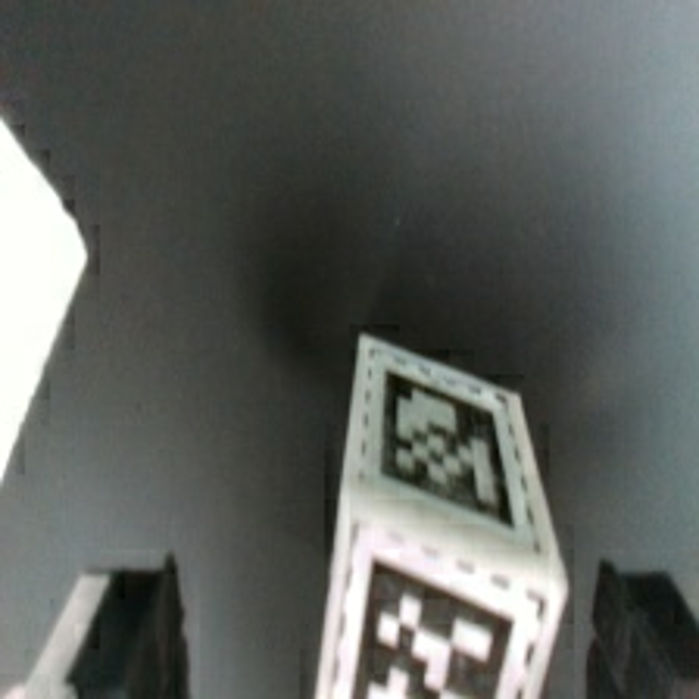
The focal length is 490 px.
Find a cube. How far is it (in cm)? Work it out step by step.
Position in the image: (447, 581)
Edge pixels: (337, 517), (554, 543)
Span in the image = √((554 − 337)² + (543 − 517)²) = 219 px
Physical span ≈ 3.1 cm
Distance = focal length × physical span / span in the image = 490 × 3.1 / 219 = 6.9 cm
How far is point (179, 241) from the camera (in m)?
0.09
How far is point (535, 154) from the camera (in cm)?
8.3
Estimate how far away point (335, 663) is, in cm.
7.3
